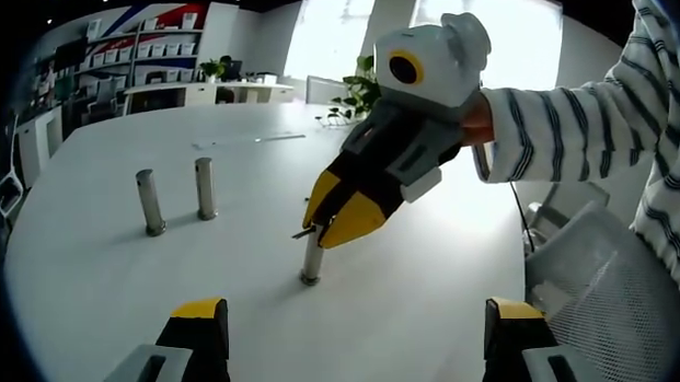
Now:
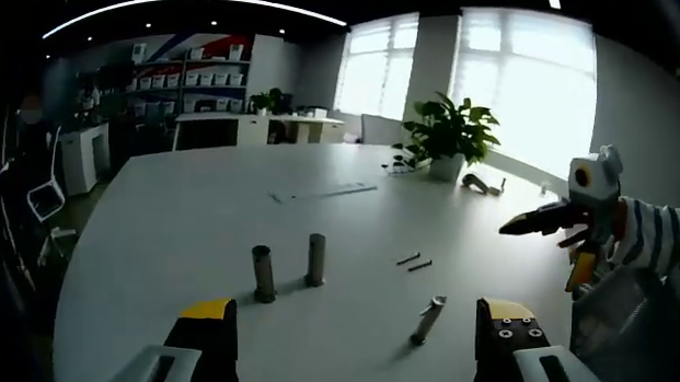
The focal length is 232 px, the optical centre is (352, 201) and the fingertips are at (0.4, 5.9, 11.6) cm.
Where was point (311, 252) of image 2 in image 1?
[198, 179]
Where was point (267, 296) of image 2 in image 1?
[155, 228]
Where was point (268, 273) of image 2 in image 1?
[153, 200]
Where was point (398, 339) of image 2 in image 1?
[285, 275]
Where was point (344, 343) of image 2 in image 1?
[221, 276]
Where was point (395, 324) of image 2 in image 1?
[283, 259]
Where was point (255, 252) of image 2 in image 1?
[138, 177]
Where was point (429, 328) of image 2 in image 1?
[319, 262]
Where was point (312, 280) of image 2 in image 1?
[203, 213]
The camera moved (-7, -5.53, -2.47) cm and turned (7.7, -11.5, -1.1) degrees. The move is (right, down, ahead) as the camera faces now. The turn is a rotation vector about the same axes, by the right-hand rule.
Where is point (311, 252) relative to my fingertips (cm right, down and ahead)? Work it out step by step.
Same point in image 1: (198, 179)
Lens distortion: too large to triangulate
Depth ≈ 25.3 cm
Right of the camera ≈ -4.6 cm
Down from the camera ≈ 5.7 cm
From the fingertips = (right, down, depth) − fingertips = (-4.6, 5.7, 25.3) − (0.4, 5.9, 11.6) = (-5.0, -0.2, 13.7) cm
Between the fingers? no
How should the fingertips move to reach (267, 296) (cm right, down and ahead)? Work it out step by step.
Same point in image 1: (155, 228)
Lens distortion: too large to triangulate
Depth ≈ 22.8 cm
Right of the camera ≈ -9.3 cm
Down from the camera ≈ 10.4 cm
From the fingertips = (right, down, depth) − fingertips = (-9.3, 10.4, 22.8) − (0.4, 5.9, 11.6) = (-9.7, 4.5, 11.2) cm
Between the fingers? no
